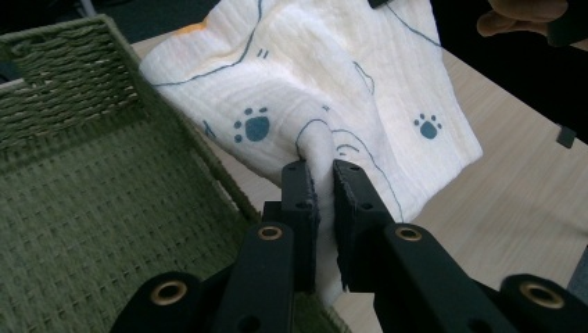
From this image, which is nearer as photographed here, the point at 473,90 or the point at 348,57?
the point at 348,57

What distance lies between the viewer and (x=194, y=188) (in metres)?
0.319

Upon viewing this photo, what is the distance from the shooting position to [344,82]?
0.129 meters

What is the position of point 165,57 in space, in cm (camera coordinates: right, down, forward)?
(-5.2, -4.4, 12.0)

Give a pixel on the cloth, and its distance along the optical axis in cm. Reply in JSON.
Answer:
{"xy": [361, 89], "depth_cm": 13.1}

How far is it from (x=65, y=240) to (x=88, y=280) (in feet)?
0.153

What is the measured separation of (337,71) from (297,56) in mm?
19

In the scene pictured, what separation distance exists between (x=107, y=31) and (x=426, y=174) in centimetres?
31.2

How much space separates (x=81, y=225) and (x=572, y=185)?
60.4 cm

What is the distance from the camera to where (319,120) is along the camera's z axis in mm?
107

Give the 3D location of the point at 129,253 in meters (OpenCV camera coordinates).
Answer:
(-0.152, 0.080, 0.277)

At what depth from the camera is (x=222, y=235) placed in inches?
11.71

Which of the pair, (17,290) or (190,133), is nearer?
(190,133)

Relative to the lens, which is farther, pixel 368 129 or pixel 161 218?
pixel 161 218

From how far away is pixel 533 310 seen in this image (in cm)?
5.1

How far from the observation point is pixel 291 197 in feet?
0.269

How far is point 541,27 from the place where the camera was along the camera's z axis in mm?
196

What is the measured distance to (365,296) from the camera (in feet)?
0.961
